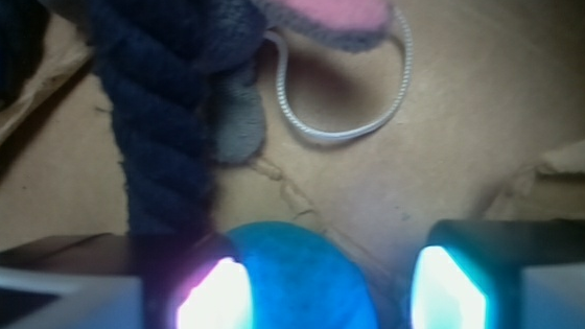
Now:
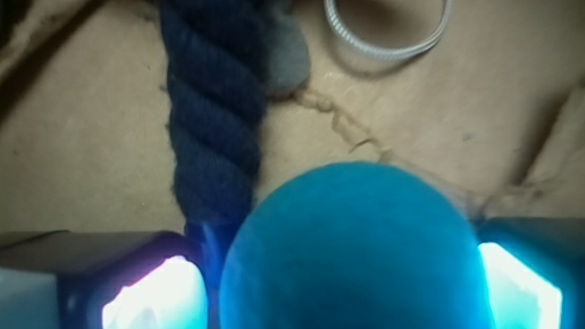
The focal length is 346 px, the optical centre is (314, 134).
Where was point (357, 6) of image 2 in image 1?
[317, 79]
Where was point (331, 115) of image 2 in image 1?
[280, 183]
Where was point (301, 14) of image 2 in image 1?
[263, 84]
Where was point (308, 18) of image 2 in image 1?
[270, 88]
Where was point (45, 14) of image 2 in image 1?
[47, 76]
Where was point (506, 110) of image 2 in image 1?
[448, 193]
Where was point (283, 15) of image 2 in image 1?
[243, 88]
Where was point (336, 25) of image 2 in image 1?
[283, 107]
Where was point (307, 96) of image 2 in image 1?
[260, 163]
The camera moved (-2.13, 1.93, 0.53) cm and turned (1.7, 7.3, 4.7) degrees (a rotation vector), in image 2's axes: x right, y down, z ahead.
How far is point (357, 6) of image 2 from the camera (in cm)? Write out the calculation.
In image 1: (317, 79)
Lens distortion: small
Without the rotation = (317, 79) rotated by (-1.7, -7.3, -4.7) degrees = (269, 91)
Shift in x = 269 − 357 = -88 px
Pixels from centre = 269 − 314 = -45 px
Depth = (focal length × move right − pixels from centre × move ahead) / shift = (346 × (-2.13) − (-45) × 0.53) / (-88) = (-736.98 − (-23.85)) / (-88) = -713.13 / (-88) = 8.1 cm
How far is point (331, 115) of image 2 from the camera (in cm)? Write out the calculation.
In image 1: (280, 183)
Lens distortion: small
Without the rotation = (280, 183) rotated by (-1.7, -7.3, -4.7) degrees = (239, 199)
Shift in x = 239 − 331 = -92 px
Pixels from centre = 239 − 314 = -75 px
Depth = (focal length × move right − pixels from centre × move ahead) / shift = (346 × (-2.13) − (-75) × 0.53) / (-92) = (-736.98 − (-39.75)) / (-92) = -697.23 / (-92) = 7.6 cm
